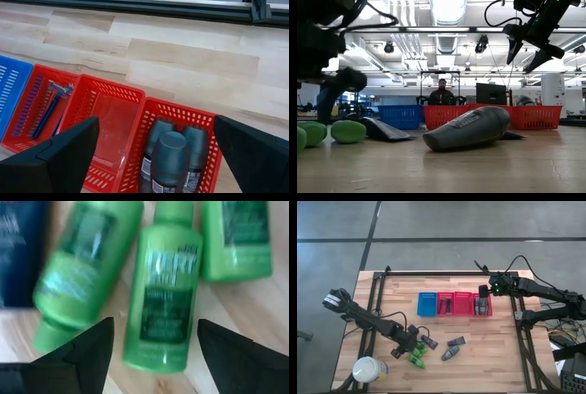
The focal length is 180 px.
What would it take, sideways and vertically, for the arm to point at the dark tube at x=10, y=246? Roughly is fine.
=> 80mm left and 45mm up to line up with the dark tube at x=10, y=246.
